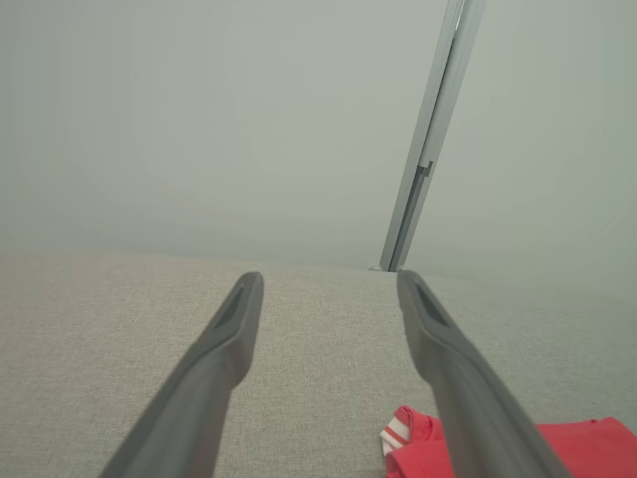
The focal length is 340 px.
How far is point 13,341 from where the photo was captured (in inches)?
10.95

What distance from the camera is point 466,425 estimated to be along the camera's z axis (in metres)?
0.06

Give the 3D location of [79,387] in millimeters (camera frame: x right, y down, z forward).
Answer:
(-169, 105, 245)

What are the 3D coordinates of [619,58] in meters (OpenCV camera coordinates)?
(0.651, -0.391, 0.675)

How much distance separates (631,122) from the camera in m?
0.73

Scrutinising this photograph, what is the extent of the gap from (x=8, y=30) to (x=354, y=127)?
59.5 centimetres

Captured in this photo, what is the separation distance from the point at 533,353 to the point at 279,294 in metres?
0.29

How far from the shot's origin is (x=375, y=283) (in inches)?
17.86

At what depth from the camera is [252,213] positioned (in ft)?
2.38

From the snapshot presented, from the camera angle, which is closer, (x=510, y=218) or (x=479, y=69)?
(x=479, y=69)

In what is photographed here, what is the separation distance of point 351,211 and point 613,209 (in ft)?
2.28

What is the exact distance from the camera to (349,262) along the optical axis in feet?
2.66

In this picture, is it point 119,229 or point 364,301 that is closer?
point 364,301

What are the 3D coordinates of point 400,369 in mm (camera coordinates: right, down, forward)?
(73, 117, 301)

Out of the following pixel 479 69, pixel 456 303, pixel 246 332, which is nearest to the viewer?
pixel 246 332

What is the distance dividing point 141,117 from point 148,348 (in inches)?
19.04

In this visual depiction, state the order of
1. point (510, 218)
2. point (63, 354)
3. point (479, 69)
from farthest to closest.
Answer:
point (510, 218), point (479, 69), point (63, 354)

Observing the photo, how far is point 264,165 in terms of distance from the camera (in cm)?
68.6

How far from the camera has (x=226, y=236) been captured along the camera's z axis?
736 millimetres

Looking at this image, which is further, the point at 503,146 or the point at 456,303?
the point at 503,146

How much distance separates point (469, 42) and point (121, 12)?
63.1cm

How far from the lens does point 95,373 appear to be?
0.848 ft

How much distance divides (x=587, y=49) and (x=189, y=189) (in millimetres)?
876
